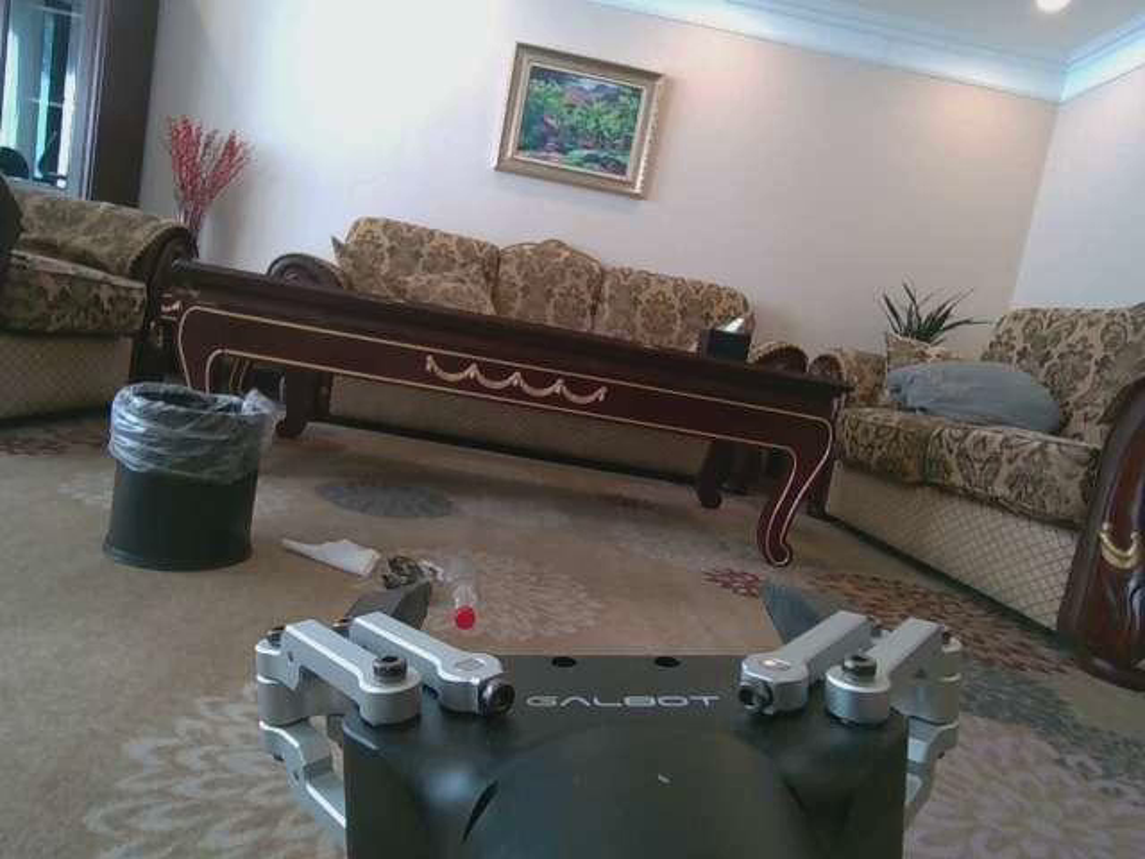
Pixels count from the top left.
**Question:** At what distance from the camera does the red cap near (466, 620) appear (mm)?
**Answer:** 1045 mm

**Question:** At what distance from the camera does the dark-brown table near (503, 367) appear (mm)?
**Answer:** 1745 mm

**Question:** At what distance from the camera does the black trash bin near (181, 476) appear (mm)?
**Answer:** 1084 mm

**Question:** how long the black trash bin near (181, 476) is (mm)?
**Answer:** 311 mm

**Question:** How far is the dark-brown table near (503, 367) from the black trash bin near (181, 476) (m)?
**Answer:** 0.830 m

